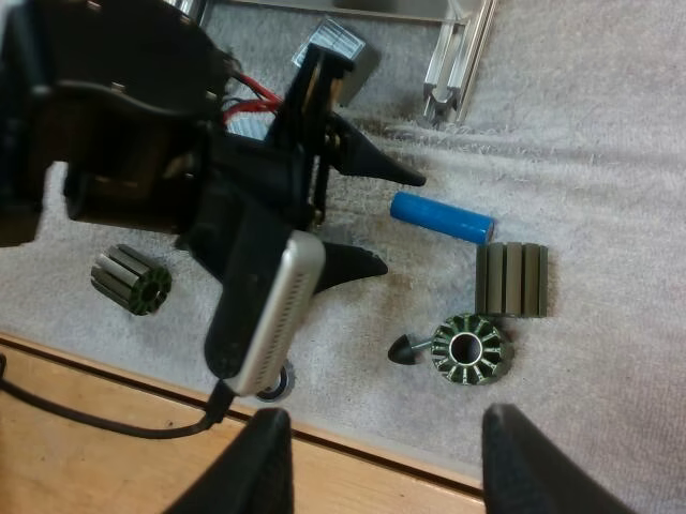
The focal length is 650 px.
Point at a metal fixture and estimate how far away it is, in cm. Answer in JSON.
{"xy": [470, 350], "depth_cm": 36.4}
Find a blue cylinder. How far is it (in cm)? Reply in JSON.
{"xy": [467, 225], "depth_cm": 39.9}
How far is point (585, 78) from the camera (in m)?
0.398
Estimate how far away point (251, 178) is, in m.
0.302
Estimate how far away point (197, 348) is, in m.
0.477
